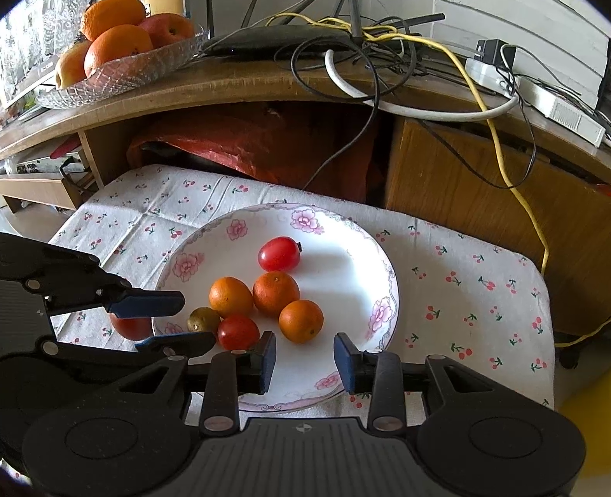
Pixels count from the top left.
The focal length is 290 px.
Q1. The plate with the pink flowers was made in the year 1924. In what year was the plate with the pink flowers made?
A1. The plate was made in 1924.

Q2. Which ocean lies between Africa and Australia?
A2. The Indian Ocean

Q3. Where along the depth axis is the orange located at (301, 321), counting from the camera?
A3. 186 millimeters from the camera.

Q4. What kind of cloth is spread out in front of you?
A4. A white cloth with a small red print

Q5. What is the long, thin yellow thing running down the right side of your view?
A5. A yellow cable

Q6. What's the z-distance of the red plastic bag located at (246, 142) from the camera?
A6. Roughly 334 millimeters.

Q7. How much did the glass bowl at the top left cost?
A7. I can't tell what the bowl cost from a photo.

